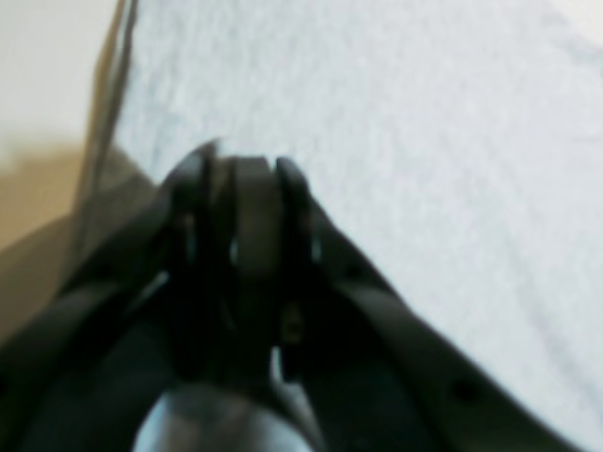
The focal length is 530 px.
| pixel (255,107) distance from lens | 17cm. |
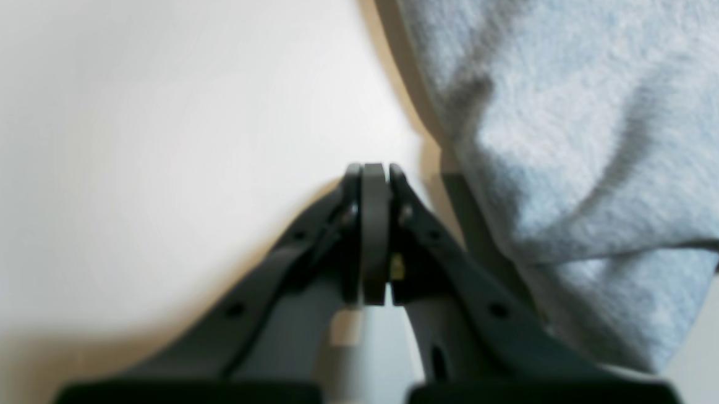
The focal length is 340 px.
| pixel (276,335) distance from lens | 7cm. |
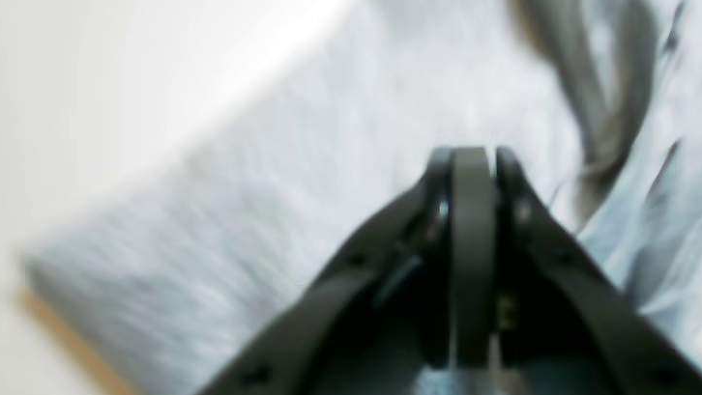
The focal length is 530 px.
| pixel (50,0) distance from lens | 17cm. |
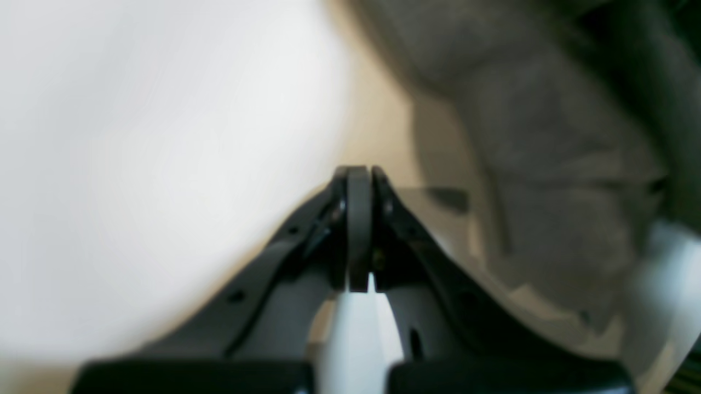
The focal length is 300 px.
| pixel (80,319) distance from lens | 10cm. |
